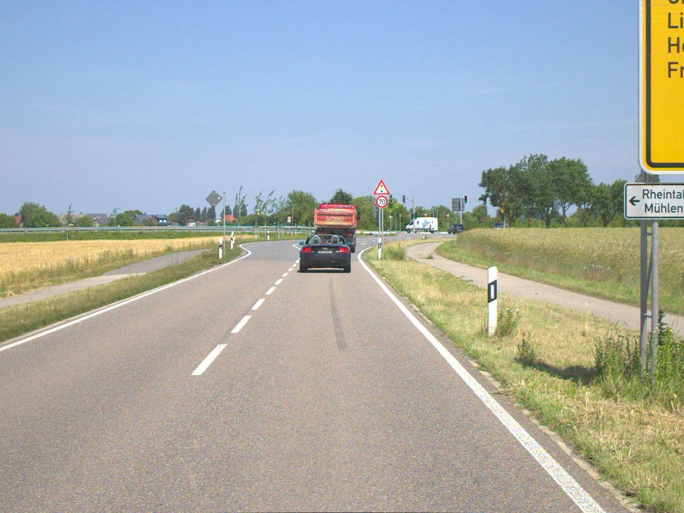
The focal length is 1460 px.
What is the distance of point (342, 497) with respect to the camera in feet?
27.6

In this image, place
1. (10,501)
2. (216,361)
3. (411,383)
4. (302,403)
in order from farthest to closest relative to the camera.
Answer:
(216,361) → (411,383) → (302,403) → (10,501)

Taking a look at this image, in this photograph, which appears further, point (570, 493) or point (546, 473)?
point (546, 473)

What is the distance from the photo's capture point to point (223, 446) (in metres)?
10.4

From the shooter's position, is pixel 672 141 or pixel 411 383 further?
pixel 411 383

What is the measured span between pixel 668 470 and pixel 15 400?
652cm

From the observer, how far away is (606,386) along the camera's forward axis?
45.6 ft

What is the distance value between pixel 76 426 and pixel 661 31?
6.19 meters

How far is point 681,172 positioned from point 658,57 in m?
1.05

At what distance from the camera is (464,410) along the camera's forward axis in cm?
1243

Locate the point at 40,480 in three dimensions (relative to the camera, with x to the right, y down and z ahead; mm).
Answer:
(-1850, 1364, 8982)

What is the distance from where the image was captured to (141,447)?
33.8 feet

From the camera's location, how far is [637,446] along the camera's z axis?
10071 millimetres

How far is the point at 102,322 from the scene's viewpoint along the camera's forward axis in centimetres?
2397

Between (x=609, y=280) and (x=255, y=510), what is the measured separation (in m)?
36.3

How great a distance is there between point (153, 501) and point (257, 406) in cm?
436

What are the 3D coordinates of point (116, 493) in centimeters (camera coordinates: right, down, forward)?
(-131, 137, 853)

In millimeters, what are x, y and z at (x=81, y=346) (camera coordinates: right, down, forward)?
(-3430, 1172, 19266)

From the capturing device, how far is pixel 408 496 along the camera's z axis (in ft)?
27.8

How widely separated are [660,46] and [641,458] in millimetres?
4818

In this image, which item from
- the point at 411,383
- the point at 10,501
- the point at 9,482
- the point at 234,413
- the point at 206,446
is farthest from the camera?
the point at 411,383

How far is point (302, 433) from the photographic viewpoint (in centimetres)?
1094

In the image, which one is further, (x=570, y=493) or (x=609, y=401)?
(x=609, y=401)
